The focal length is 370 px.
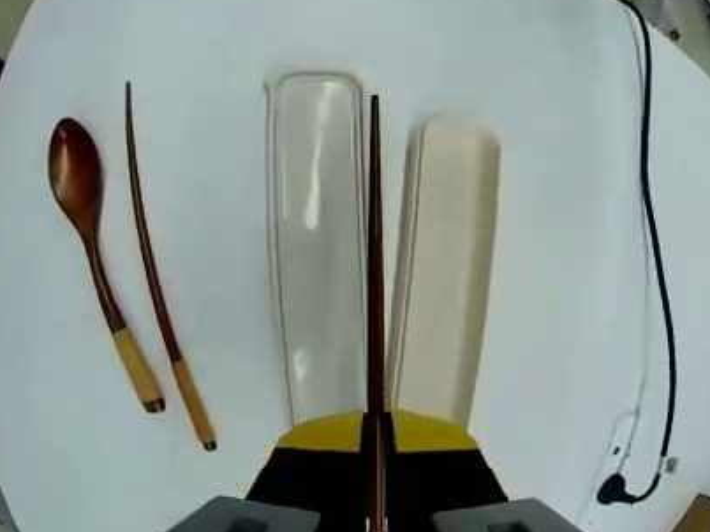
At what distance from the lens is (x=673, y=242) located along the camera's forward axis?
11.04 inches

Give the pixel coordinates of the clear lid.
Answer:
[312, 242]

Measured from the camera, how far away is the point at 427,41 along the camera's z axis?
22.0 centimetres

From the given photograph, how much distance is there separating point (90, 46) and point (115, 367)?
0.709ft

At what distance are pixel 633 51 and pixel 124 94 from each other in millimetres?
465

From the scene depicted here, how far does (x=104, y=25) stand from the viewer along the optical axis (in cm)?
17.6

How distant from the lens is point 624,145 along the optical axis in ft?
0.852

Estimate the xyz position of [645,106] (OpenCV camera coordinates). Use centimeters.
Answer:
(28.6, -15.4, 25.9)

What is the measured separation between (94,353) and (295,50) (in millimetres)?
230

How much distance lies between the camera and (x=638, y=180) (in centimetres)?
26.5

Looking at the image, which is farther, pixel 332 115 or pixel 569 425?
pixel 569 425

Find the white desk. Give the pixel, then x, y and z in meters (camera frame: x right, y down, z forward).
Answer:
(578,187), at (0.174, -0.060, 0.249)

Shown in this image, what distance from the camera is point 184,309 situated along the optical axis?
0.658ft

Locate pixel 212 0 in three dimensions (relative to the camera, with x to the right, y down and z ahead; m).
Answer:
(-0.098, -0.176, 0.190)

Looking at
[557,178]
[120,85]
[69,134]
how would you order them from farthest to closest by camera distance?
[557,178]
[120,85]
[69,134]

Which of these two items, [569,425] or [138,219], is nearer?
[138,219]

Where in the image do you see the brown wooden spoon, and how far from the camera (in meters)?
[88,231], 0.179 meters

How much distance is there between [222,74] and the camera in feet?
0.645

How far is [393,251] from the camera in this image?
0.726ft

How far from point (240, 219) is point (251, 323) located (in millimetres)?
60
